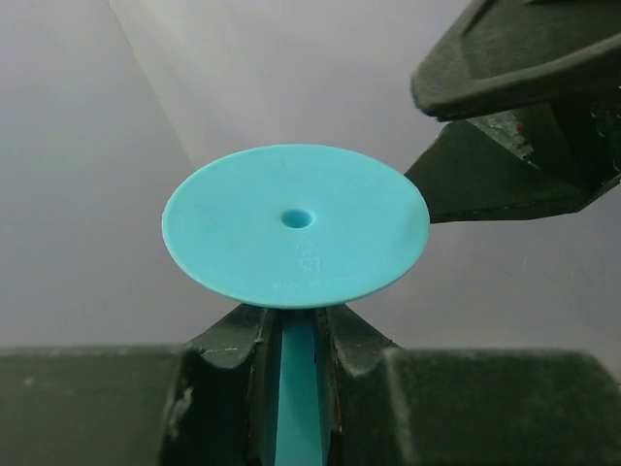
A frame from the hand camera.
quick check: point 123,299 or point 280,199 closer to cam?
point 280,199

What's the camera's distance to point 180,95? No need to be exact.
676 mm

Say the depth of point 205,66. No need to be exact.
611 mm

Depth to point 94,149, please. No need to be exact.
636 mm

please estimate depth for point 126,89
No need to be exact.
686 mm

